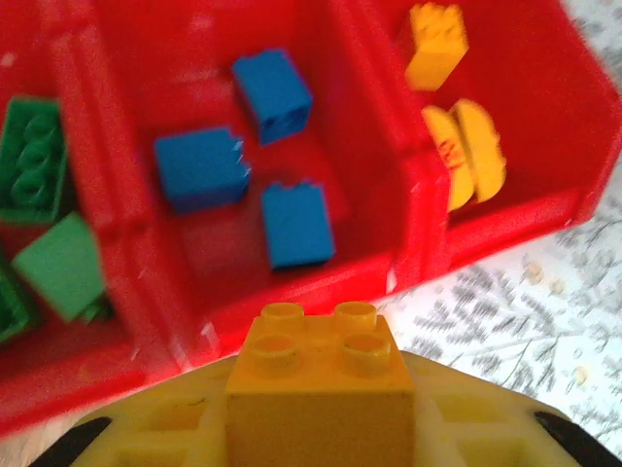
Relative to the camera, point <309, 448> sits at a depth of 6.5 centimetres.
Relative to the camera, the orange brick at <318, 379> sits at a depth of 6.6 centimetres.
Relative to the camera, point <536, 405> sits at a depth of 6.5 centimetres.
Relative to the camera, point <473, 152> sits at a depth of 22.0 centimetres.
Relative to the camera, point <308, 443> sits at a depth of 6.5 centimetres.
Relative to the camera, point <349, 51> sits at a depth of 17.2 centimetres.
